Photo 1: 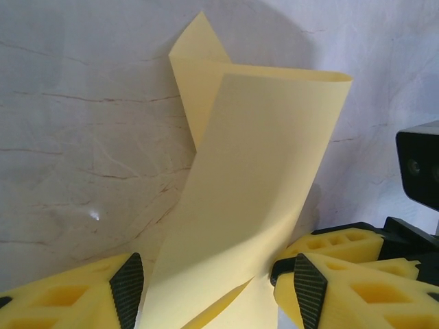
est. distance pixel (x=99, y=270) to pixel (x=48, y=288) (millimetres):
13
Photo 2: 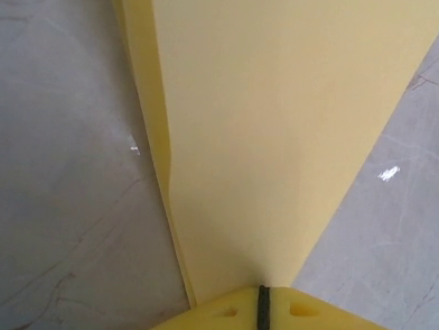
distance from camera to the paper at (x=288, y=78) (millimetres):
77
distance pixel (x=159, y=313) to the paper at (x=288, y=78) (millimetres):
48
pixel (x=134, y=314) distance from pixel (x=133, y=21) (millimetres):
48
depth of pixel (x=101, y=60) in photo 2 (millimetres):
60
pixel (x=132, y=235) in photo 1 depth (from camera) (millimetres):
93
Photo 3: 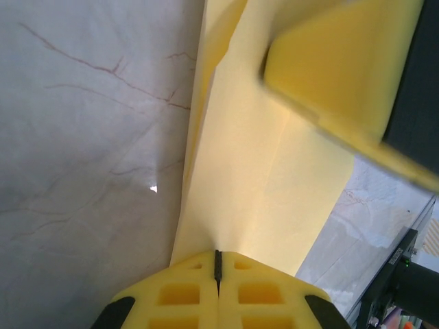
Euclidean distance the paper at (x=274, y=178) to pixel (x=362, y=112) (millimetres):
50
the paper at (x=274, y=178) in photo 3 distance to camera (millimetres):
106
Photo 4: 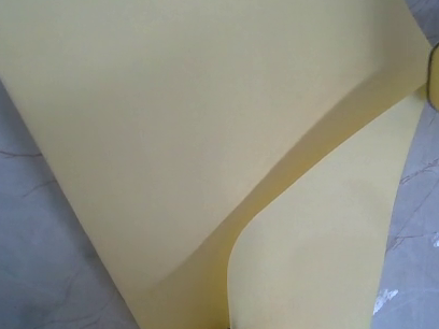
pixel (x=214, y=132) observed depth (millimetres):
89
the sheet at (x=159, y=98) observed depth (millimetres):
82
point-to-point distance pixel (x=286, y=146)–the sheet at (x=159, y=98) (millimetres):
33
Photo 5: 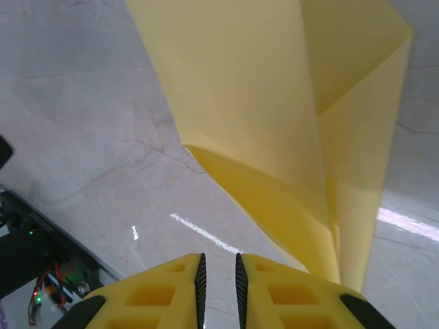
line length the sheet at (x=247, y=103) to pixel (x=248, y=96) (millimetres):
3
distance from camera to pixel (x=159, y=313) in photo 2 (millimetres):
81
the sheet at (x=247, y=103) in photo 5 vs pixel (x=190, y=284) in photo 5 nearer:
pixel (x=190, y=284) in photo 5
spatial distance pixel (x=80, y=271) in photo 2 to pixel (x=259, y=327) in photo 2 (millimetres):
30
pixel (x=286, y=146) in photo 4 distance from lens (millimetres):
99
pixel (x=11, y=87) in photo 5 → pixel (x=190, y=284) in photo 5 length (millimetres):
299
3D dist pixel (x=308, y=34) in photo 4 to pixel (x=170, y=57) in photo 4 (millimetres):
36
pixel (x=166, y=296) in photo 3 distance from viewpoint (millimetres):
69
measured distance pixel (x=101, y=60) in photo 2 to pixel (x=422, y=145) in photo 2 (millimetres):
86
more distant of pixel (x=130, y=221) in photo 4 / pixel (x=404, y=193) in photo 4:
pixel (x=404, y=193) in photo 4
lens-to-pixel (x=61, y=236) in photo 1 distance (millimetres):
79
